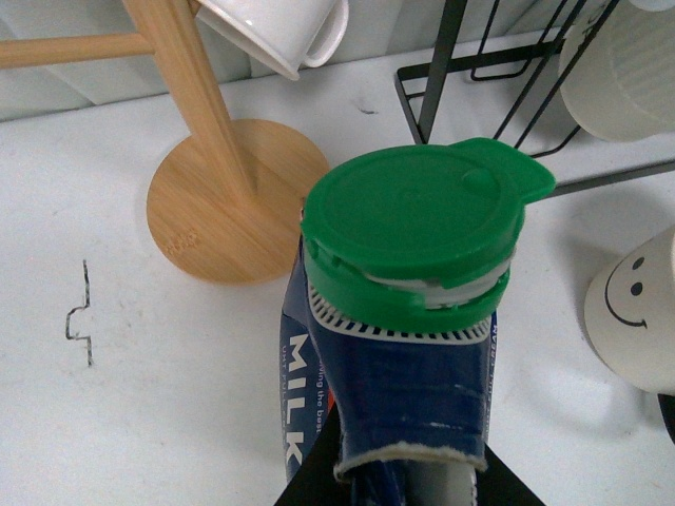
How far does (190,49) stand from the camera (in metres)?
0.165

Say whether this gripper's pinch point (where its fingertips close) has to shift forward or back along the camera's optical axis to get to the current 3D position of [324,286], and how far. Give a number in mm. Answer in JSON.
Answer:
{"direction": "back", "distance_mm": 34}

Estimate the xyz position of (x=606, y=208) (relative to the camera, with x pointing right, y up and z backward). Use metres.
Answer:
(0.189, 0.036, -0.293)

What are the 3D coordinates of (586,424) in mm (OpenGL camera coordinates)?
(144, -95, -241)

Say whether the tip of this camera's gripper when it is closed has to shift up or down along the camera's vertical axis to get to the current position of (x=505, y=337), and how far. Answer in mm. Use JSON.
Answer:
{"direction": "down", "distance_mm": 27}

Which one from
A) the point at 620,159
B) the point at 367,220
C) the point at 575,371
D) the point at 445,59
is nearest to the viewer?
the point at 367,220

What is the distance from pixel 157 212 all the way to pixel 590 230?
0.293 meters

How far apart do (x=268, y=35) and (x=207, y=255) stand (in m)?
0.143

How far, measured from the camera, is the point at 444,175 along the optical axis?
71 millimetres

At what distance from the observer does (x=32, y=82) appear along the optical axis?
0.280m

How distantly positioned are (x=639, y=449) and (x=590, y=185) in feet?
0.564

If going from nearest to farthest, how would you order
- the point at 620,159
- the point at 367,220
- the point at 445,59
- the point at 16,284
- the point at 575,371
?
the point at 367,220 < the point at 445,59 < the point at 575,371 < the point at 16,284 < the point at 620,159

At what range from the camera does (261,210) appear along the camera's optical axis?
10.95 inches

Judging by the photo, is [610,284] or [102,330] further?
[102,330]

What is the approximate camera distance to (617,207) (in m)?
0.294

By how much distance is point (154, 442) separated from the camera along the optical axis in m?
0.239

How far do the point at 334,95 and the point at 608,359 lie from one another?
0.853 feet

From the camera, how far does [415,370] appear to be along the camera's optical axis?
2.45 inches

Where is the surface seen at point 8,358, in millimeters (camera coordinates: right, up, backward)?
(-202, -61, -257)

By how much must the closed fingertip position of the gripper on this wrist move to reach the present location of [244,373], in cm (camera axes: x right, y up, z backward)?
(-6.5, -4.7, -15.1)

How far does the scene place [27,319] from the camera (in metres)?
0.265

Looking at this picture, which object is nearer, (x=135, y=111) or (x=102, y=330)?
(x=102, y=330)

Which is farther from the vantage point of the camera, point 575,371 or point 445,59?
point 575,371

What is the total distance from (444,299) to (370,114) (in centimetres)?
28.3

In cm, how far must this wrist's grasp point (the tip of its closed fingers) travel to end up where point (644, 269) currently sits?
18.1

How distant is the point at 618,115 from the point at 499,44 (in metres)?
0.154

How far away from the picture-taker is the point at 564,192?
29.6 cm
